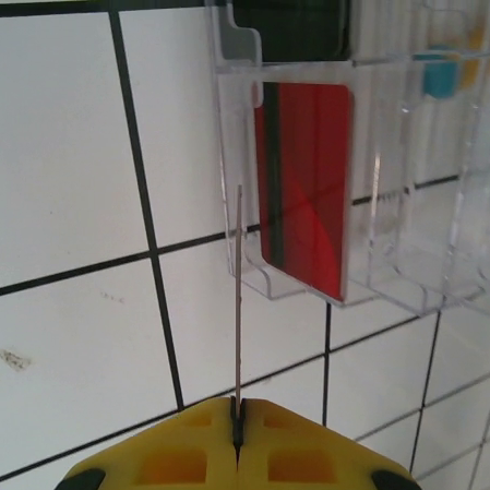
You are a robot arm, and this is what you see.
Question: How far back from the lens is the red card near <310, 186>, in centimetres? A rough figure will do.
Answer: 18

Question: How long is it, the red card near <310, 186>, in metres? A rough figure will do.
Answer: 0.08

